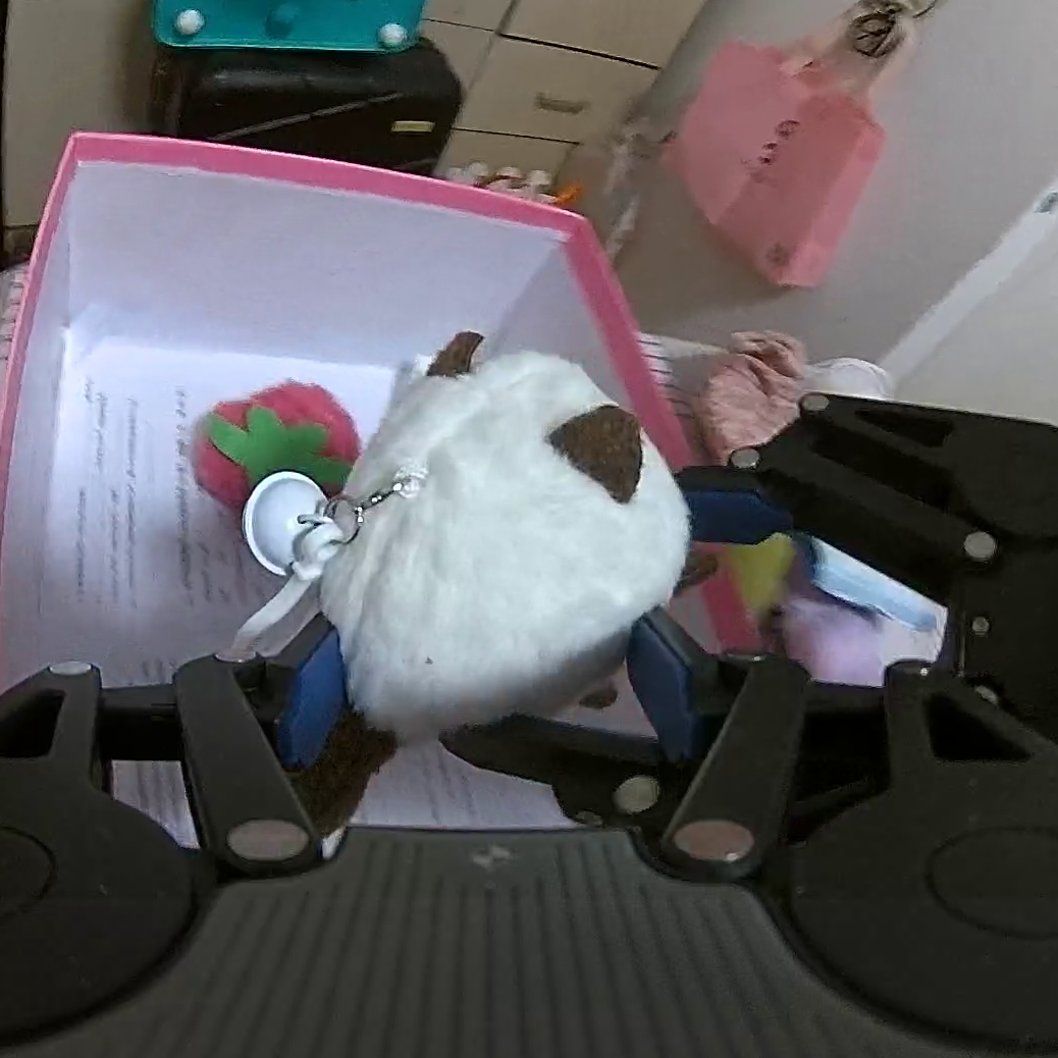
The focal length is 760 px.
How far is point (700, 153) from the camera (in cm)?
105.6
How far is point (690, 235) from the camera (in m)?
1.196
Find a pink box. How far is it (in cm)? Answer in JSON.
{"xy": [315, 165], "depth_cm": 25.5}
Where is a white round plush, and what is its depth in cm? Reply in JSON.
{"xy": [510, 548], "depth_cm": 12.9}
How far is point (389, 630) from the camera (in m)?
0.125
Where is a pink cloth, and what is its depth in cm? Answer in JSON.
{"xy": [753, 395], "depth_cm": 38.8}
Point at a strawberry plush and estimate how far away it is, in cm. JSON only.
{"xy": [285, 441], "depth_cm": 26.6}
